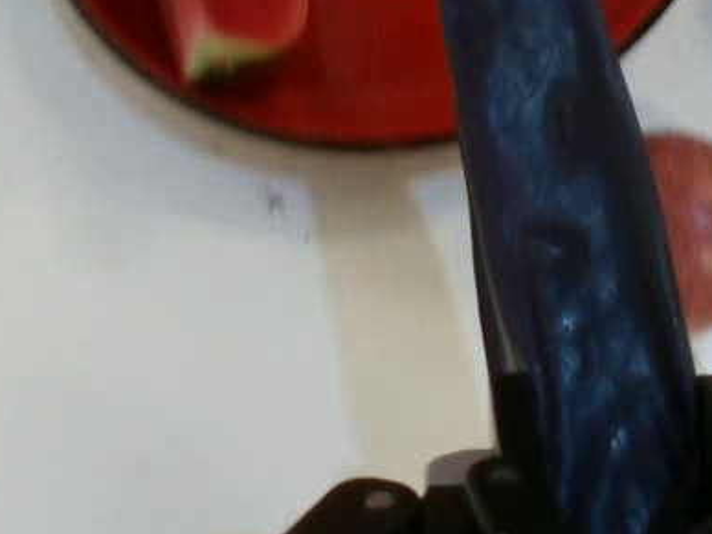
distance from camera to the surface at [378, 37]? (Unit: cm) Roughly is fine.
40 centimetres
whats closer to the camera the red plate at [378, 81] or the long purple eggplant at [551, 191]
the long purple eggplant
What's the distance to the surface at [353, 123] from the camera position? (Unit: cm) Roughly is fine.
37 centimetres
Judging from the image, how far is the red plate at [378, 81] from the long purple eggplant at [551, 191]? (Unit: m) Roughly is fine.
0.22 metres
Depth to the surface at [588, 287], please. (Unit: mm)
172 millimetres
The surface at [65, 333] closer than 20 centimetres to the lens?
no
